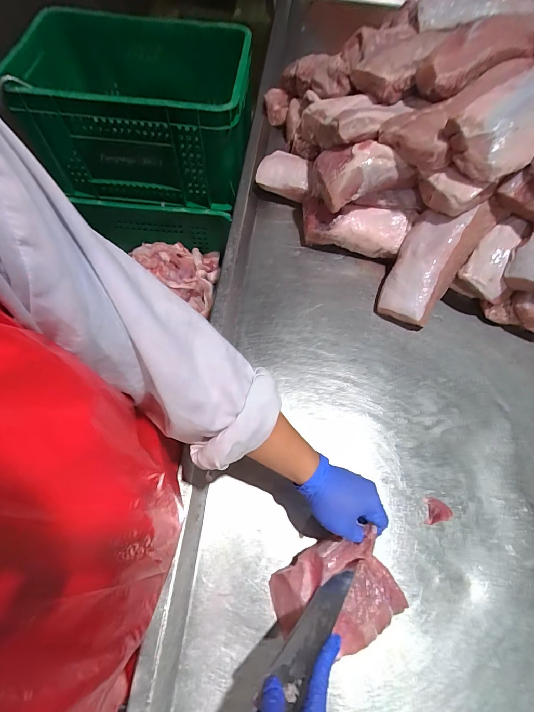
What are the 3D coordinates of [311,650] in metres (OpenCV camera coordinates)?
(0.051, 0.335, 0.387)

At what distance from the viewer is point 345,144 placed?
2.150 feet

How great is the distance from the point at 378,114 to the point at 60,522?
796mm

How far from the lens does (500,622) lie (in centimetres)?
47.4

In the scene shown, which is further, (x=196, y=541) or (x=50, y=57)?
(x=50, y=57)

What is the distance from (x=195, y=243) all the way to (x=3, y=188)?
0.858m

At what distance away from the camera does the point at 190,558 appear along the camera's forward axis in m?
0.480

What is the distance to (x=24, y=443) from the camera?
0.185 m

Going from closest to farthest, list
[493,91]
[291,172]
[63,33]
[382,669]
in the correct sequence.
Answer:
[382,669]
[493,91]
[291,172]
[63,33]

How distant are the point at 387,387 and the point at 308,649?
1.335ft

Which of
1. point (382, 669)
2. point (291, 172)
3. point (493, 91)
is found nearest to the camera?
point (382, 669)

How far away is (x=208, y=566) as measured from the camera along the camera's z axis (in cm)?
48.8

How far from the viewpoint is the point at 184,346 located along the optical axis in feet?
1.029

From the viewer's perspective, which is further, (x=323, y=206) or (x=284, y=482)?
(x=323, y=206)

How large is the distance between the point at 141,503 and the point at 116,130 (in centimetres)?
80.8

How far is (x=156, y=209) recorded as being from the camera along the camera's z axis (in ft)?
3.009

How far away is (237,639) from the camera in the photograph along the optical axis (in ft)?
1.471

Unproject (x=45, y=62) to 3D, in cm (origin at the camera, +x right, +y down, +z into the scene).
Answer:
(-61.6, -81.9, 95.0)

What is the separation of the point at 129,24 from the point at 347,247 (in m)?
0.803

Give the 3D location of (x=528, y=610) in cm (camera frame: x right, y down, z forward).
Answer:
(36.9, 35.9, 48.2)

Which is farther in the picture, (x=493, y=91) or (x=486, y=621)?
(x=493, y=91)

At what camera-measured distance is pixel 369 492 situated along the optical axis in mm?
435

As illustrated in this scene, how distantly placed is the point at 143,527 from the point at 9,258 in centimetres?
23.6
